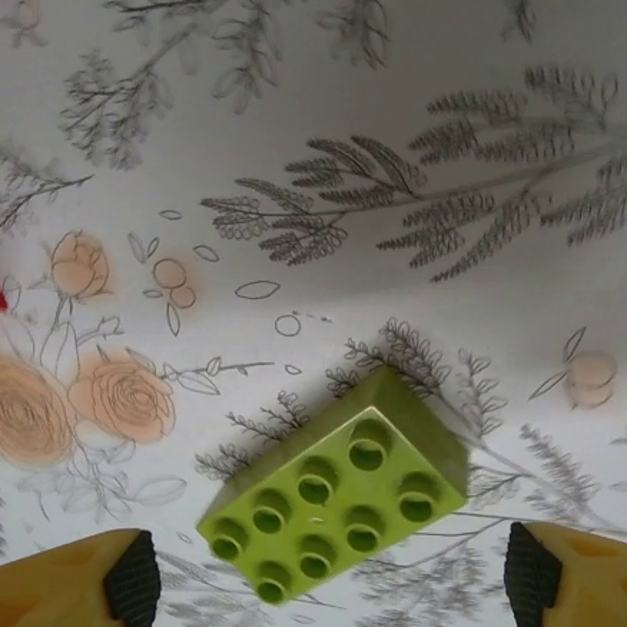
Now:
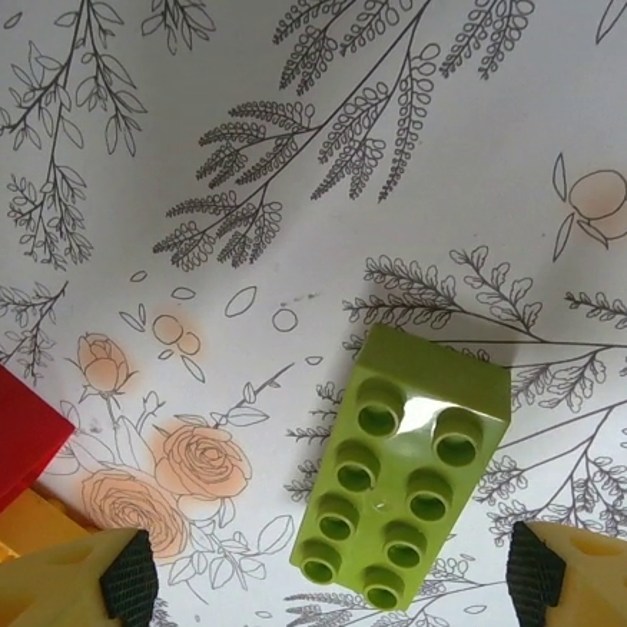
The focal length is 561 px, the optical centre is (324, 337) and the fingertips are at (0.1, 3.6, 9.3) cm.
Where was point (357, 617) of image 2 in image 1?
[193, 587]
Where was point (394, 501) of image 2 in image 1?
[329, 521]
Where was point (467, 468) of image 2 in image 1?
[412, 524]
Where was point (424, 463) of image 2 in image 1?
[375, 503]
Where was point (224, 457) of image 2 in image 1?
[152, 406]
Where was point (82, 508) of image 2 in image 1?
out of view
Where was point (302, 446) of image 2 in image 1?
[235, 431]
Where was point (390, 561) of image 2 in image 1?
[297, 566]
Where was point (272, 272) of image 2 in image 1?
[302, 282]
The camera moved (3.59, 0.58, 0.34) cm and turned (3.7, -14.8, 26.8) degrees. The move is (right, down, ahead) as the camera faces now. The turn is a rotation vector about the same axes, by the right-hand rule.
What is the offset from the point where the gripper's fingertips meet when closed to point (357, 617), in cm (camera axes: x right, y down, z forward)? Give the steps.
Same point in image 1: (193, 587)
Lens distortion: small
Corrected for the turn = (193, 587) rotated by (-3.7, 14.8, -26.8) degrees = (472, 631)
Parallax in x = 472 − 357 = 115 px
Pixels from centre = 472 − 324 = 148 px
Depth = (focal length × move right − pixels from centre × move ahead) ÷ parallax = (561 × 3.59 − 148 × 0.34) ÷ 115 = (2013.99 − 50.32) ÷ 115 = 1963.67 ÷ 115 = 17.1 cm
Right of the camera = (x − centre x) × depth ÷ focal length = (357 − 324) × 17.1 ÷ 561 = 1.0 cm
Down from the camera = (y − centre y) × depth ÷ focal length = (617 − 337) × 17.1 ÷ 561 = 8.5 cm
From the fingertips = (right, down, depth) − fingertips = (1.0, 8.5, 17.1) − (0.1, 3.6, 9.3) = (0.9, 4.9, 7.8) cm
Would the fingertips close on that exact spot? no
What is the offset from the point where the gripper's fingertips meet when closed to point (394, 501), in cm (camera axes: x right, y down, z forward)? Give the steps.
Same point in image 1: (329, 521)
Lens distortion: small
Corrected for the turn = (329, 521) rotated by (-3.7, 14.8, -26.8) degrees = (574, 514)
Parallax in x = 574 − 394 = 180 px
Pixels from centre = 574 − 324 = 250 px
Depth = (focal length × move right − pixels from centre × move ahead) ÷ parallax = (561 × 3.59 − 250 × 0.34) ÷ 180 = (2013.99 − 85) ÷ 180 = 1928.99 ÷ 180 = 10.7 cm
Right of the camera = (x − centre x) × depth ÷ focal length = (394 − 324) × 10.7 ÷ 561 = 1.3 cm
Down from the camera = (y − centre y) × depth ÷ focal length = (501 − 337) × 10.7 ÷ 561 = 3.1 cm
From the fingertips = (right, down, depth) − fingertips = (1.3, 3.1, 10.7) − (0.1, 3.6, 9.3) = (1.2, -0.5, 1.4) cm
Would the fingertips close on that exact spot? maybe
